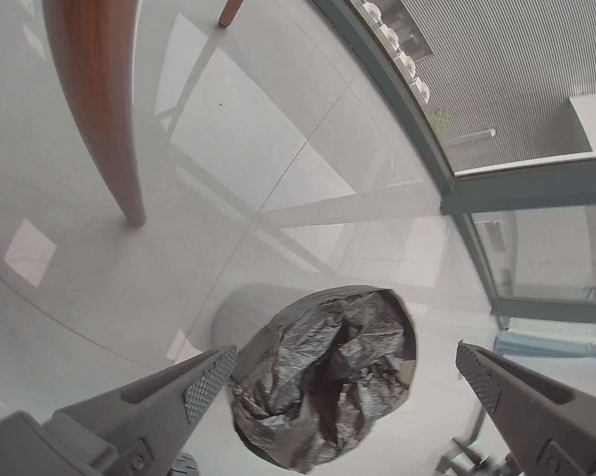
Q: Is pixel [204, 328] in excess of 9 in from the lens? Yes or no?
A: Yes
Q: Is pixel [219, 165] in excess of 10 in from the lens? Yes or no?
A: Yes
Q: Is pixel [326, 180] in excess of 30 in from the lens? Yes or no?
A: No
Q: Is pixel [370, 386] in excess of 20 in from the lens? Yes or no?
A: No
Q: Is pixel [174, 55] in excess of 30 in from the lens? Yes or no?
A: No
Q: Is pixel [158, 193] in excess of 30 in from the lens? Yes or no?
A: No
